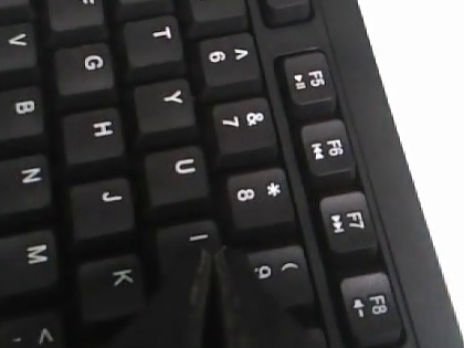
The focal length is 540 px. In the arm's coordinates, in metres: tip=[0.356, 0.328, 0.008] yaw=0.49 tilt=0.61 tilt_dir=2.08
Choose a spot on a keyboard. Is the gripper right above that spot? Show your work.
Keyboard: pixel (135, 95)
Going straight down, the gripper lands at: (211, 317)
Gap right in the image: about -0.020 m
Gap up in the image: about 0.054 m
Image right, in the arm's axes = (cos(yaw), sin(yaw)) = (cos(0.49), sin(0.49)) = (0.882, 0.471)
Image up, in the arm's axes = (-sin(yaw), cos(yaw)) = (-0.471, 0.882)
Move = gap right * image right + gap up * image up = -0.020 * (0.882, 0.471) + 0.054 * (-0.471, 0.882) = (-0.043, 0.038) m
Goal = tip + move = (0.356, 0.328) + (-0.043, 0.038) = (0.313, 0.366) m
Distance to move = sqrt((-0.043)^2 + 0.038^2) = 0.057 m
Lined up (within 0.02 m)? 0.057 >= 0.02, so no
